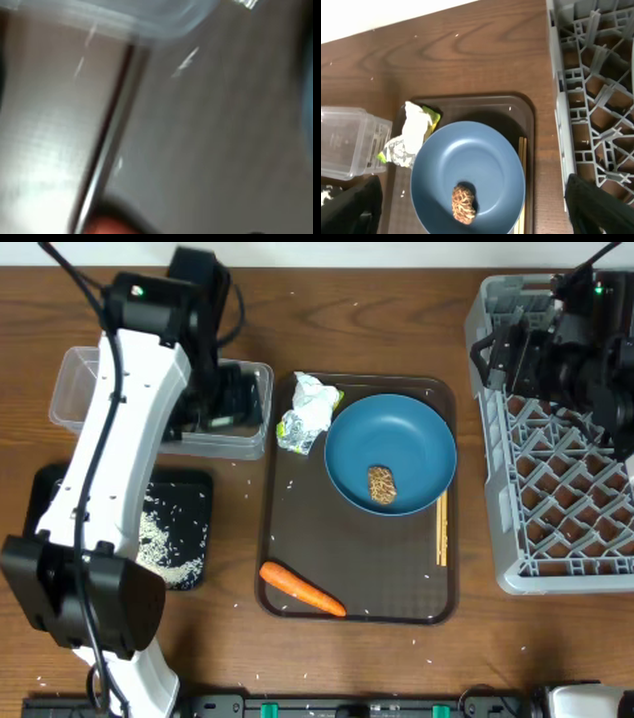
The surface at (218, 79) lies at a distance from the surface at (214, 142) of about 1.9 in.
A string stretched from the surface at (49, 100) to the surface at (255, 54) would measure 5.6 in.
The actual distance between the surface at (83, 126) and the surface at (129, 177) is close to 2.2 in.
